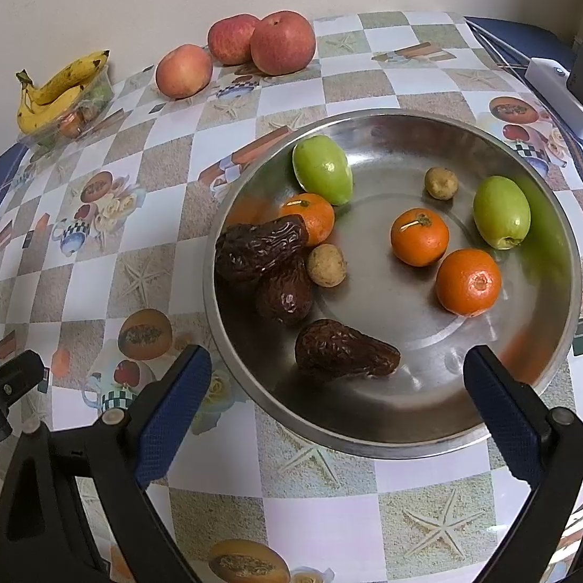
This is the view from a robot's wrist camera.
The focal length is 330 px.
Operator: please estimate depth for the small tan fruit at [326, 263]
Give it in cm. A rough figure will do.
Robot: about 19 cm
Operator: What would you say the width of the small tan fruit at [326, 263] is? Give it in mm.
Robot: about 22 mm
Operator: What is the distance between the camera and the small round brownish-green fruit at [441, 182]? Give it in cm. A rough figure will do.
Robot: about 21 cm
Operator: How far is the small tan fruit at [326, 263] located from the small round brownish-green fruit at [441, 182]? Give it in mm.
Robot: about 100 mm
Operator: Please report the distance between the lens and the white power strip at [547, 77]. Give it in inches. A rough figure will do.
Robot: about 10 in
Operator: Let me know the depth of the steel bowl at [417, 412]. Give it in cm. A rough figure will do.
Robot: about 16 cm
